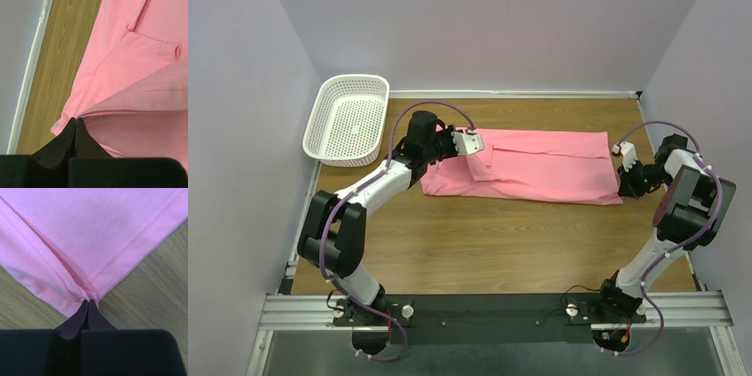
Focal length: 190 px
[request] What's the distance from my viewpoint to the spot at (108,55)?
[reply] Looks like 12.4 inches.
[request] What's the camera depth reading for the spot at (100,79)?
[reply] Somewhere near 12.7 inches.
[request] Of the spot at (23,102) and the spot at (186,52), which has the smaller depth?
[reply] Going with the spot at (186,52).
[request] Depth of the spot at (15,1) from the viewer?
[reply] Estimated at 16.6 inches.
